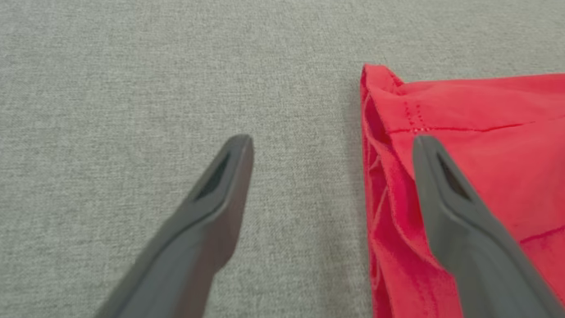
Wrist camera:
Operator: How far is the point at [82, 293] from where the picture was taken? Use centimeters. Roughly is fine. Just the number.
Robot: 13
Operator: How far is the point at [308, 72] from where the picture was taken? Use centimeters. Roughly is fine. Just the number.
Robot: 20
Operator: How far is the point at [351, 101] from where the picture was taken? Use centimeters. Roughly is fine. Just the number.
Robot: 19
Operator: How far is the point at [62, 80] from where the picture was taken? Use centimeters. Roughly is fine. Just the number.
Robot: 18
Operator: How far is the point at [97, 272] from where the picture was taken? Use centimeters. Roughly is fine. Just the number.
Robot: 13
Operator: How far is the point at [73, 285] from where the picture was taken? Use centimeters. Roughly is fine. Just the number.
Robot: 13
